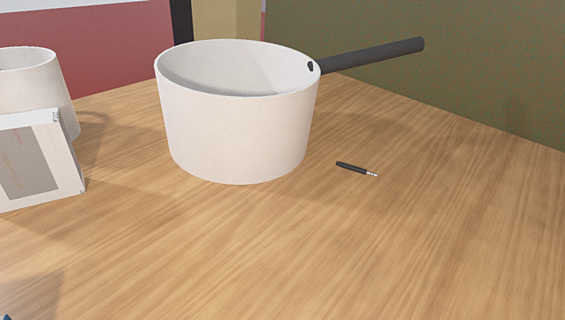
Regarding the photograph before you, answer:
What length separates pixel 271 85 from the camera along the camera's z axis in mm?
498

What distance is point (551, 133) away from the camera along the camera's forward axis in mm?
512

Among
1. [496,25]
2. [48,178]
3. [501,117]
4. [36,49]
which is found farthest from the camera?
[501,117]

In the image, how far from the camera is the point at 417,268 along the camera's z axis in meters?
0.305

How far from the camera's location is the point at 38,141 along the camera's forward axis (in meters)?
0.295

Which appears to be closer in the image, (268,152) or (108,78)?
(268,152)

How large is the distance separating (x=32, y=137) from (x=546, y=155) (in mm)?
682

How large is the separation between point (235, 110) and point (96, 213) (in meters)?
0.179

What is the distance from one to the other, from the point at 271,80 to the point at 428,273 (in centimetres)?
34.1

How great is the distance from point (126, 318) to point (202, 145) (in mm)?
178

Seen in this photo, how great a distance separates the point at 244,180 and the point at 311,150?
12.2cm

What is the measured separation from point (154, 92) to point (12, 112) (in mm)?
225

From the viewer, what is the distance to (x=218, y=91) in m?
0.502

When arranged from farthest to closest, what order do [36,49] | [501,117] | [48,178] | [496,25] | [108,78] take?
[108,78] → [501,117] → [496,25] → [36,49] → [48,178]

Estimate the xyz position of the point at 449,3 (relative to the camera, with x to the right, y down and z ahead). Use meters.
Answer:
(0.279, -0.263, 0.528)

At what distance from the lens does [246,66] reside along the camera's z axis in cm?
49.0

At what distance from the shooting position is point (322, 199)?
0.373 m

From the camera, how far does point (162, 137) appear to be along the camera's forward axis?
449 mm

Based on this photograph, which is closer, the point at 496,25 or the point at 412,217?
the point at 412,217

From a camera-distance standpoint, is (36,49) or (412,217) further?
(36,49)

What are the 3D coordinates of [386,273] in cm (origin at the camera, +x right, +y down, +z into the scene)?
(9.8, 10.7, 29.7)

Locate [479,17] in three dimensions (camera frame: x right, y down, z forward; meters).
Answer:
(0.319, -0.230, 0.510)

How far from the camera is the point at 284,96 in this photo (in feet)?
1.070
